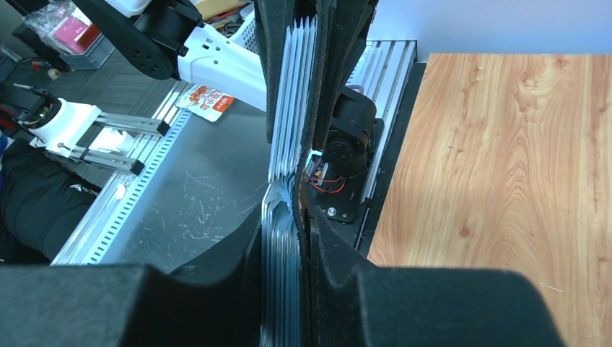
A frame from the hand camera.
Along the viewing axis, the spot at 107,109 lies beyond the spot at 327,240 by two hundred forty-one centimetres.
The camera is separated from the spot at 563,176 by forty-one centimetres.
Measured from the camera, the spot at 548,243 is thirty-eight centimetres away.
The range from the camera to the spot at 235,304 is seven centimetres.
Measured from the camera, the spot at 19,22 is two hundred ninety-nine centimetres away.
